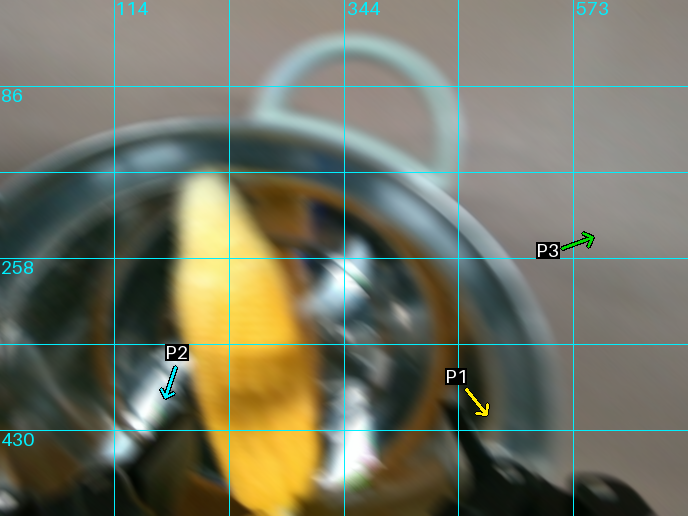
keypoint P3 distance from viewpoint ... 27.1 cm
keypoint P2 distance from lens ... 24.8 cm
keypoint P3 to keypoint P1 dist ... 16.1 cm
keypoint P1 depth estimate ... 17.7 cm
